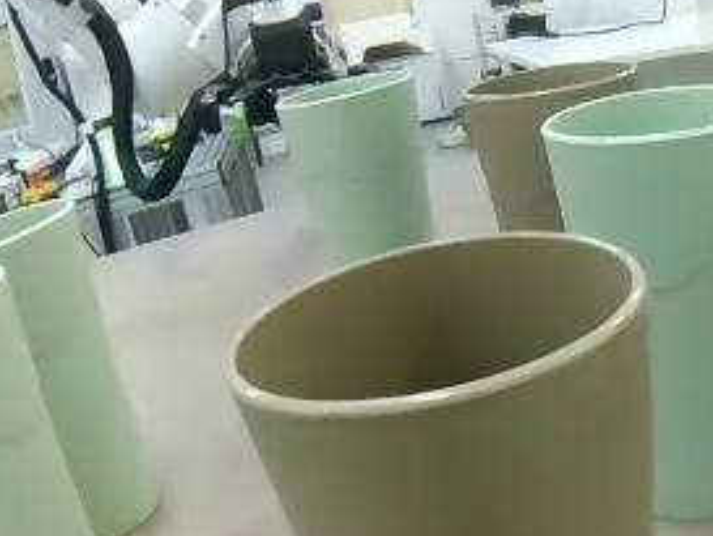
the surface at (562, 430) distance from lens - 0.158 m
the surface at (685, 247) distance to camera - 0.303 m
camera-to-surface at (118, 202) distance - 2.367 m
